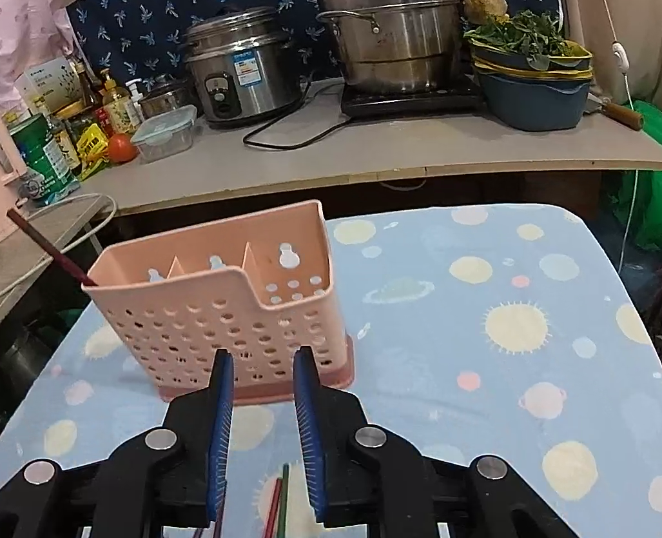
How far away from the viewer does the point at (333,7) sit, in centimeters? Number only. 63.5
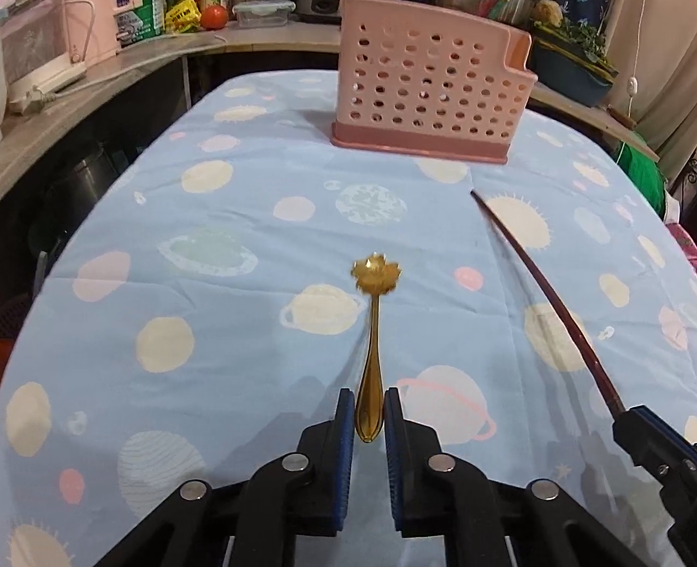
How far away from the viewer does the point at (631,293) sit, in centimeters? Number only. 20.9
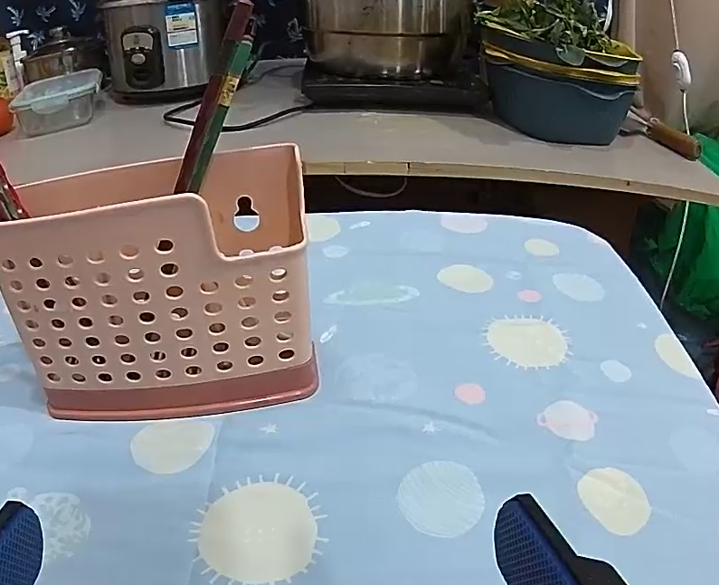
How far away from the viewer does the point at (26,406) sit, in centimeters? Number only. 33.3
